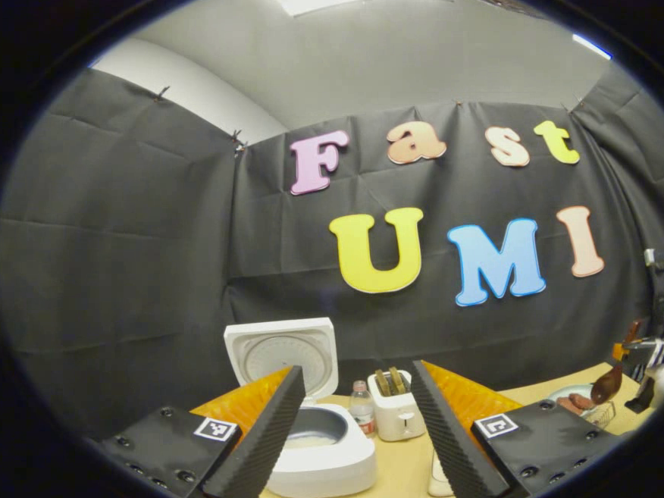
distance camera pixel [329, 326]
I need it in centimetres. Answer in JSON.

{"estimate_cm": 54.2}

Range to pixel [519, 391] in centimetres? Answer in JSON.

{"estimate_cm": 54.3}

How far is pixel [267, 282] from me, looking through this camera in centimetres? Answer in JSON.

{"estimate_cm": 105.1}

Work out which of pixel [226, 189] and pixel [186, 368] is closer to the camera. Answer in JSON.

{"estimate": "pixel [186, 368]"}

